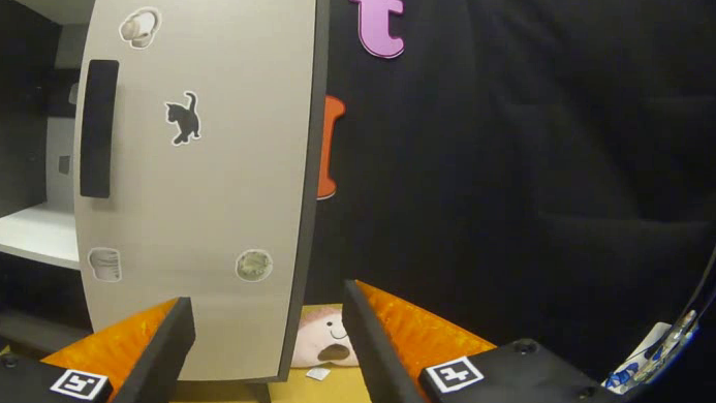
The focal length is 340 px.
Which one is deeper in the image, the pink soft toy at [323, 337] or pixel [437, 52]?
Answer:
Pixel [437, 52].
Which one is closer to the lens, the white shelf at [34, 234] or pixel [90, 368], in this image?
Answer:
Pixel [90, 368].
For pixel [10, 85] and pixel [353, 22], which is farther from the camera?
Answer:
Pixel [353, 22].
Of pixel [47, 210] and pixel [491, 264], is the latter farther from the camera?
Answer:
Yes.
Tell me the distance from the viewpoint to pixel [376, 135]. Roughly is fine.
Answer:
38 inches.
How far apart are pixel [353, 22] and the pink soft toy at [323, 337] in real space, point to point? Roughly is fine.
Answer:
37 inches.
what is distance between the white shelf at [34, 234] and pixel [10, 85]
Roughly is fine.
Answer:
12 inches.
